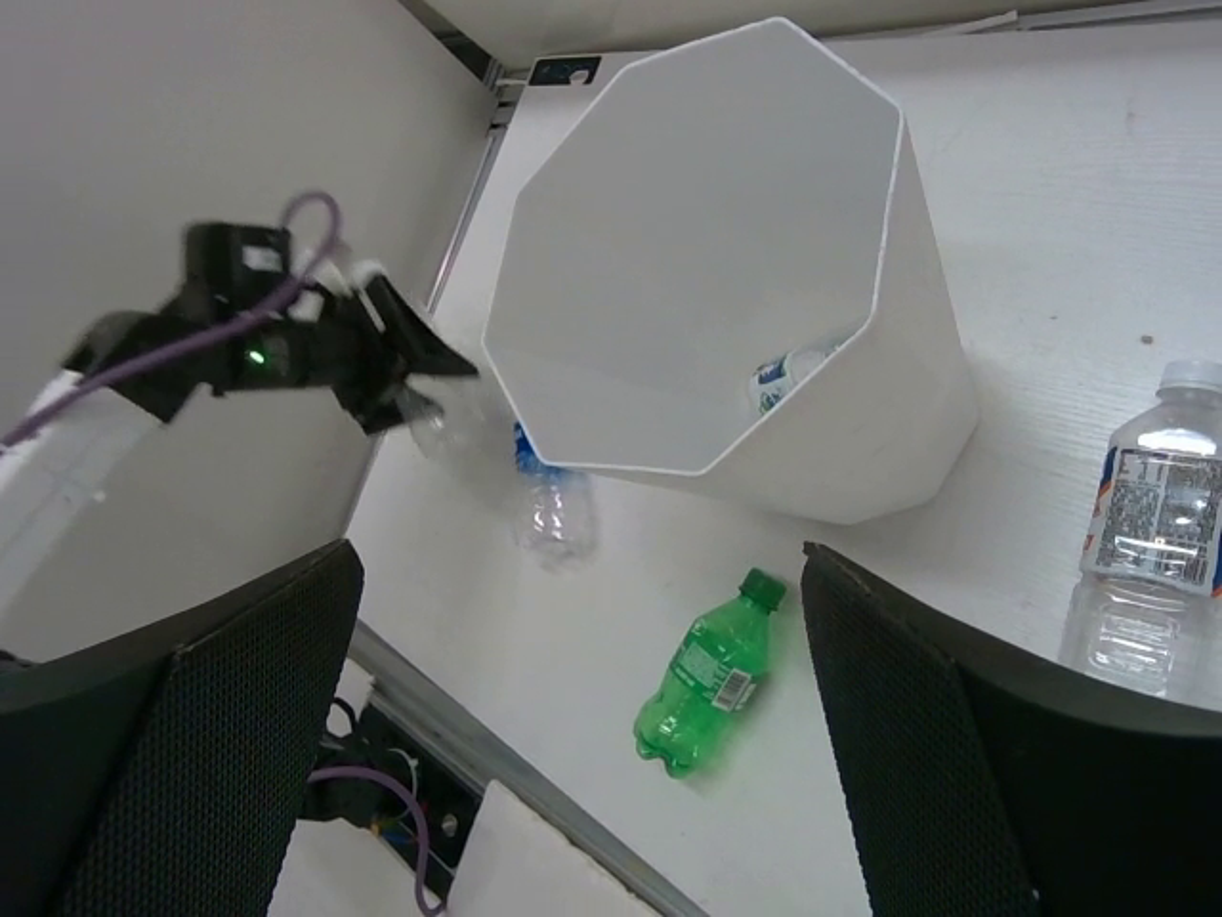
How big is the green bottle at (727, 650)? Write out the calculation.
Real size ≈ 15.4 cm
Endpoints: (661, 758), (772, 580)
Size in the image = sqrt((772 - 661)^2 + (758 - 580)^2) = 210 px
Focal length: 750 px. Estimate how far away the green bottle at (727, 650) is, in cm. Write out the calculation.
Distance from the camera = focal length * real size / size in the image = 750 * 15.4 / 210 = 55.0 cm
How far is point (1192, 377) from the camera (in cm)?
41.0
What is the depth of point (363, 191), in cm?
88.7
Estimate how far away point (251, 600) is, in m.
0.107
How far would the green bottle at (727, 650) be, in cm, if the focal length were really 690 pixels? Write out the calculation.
Distance from the camera = focal length * real size / size in the image = 690 * 15.4 / 210 = 50.6 cm
